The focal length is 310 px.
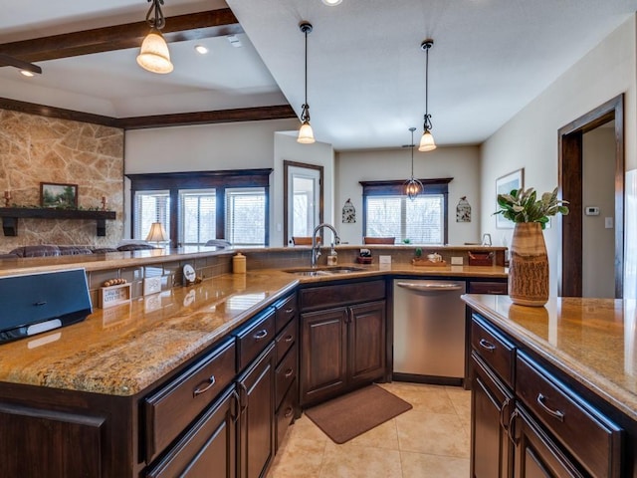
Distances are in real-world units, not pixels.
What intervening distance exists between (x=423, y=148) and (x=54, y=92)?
6344mm

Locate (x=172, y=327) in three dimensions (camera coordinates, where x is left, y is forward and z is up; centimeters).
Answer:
(47, 100, -28)

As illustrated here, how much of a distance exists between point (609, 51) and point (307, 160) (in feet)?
13.2

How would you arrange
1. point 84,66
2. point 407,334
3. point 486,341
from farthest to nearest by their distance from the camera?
point 84,66
point 407,334
point 486,341

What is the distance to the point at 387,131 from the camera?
17.3 feet

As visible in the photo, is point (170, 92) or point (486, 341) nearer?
point (486, 341)

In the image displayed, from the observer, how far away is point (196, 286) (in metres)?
1.79

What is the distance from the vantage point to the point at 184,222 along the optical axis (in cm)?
602

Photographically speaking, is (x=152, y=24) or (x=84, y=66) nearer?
(x=152, y=24)

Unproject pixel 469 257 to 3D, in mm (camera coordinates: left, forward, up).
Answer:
(-1391, 2861, -170)

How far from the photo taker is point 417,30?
254 centimetres

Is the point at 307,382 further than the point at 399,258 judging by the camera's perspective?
No

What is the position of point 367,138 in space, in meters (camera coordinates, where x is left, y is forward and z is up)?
(-0.90, 5.69, 1.83)

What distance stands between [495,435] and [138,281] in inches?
63.6

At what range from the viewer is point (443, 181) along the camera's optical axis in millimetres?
6246

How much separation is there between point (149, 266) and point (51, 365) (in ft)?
2.88

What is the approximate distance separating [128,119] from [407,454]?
683cm

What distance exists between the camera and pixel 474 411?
4.51 feet

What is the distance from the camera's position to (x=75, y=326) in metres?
1.00

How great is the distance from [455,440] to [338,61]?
10.6ft

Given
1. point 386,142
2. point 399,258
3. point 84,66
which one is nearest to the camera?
point 399,258

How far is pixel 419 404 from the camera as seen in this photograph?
7.44 feet

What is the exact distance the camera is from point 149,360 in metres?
0.72
